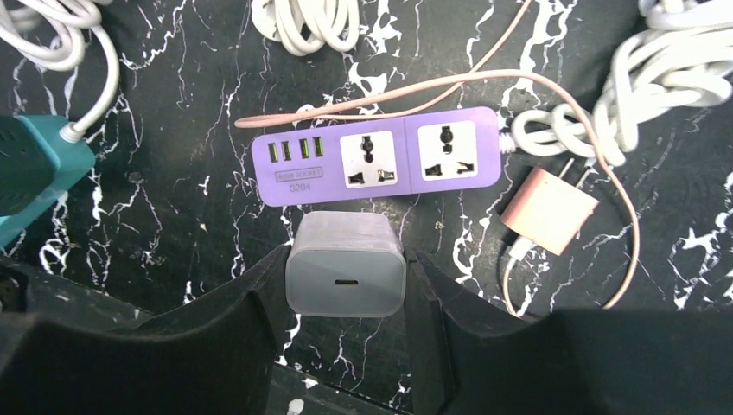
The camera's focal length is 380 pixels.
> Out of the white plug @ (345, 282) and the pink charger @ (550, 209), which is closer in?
the white plug
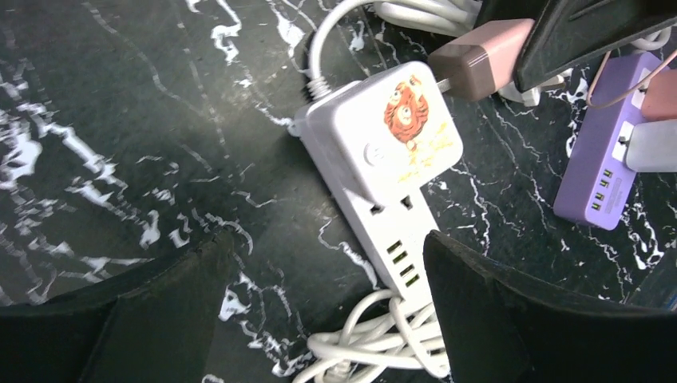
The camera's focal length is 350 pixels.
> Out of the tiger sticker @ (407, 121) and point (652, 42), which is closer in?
the tiger sticker @ (407, 121)
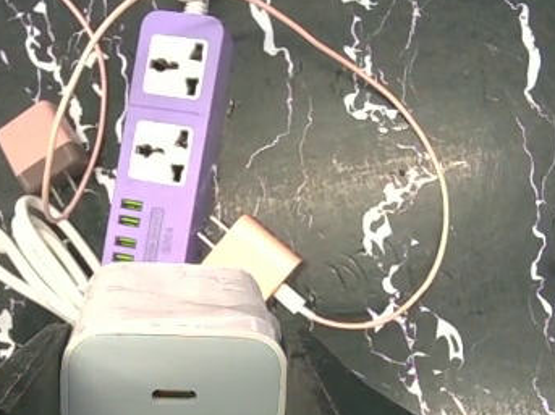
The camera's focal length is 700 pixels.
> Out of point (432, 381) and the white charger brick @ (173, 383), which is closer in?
the white charger brick @ (173, 383)
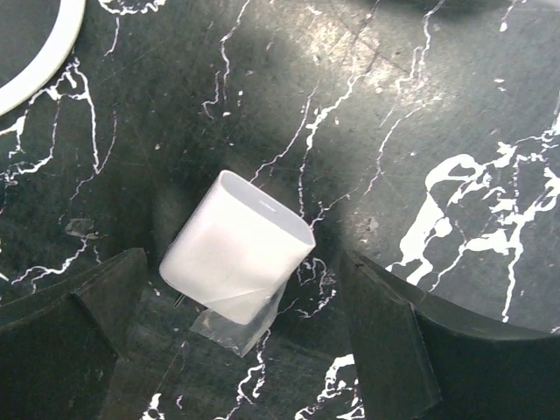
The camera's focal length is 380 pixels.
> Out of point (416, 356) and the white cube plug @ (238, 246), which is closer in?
point (416, 356)
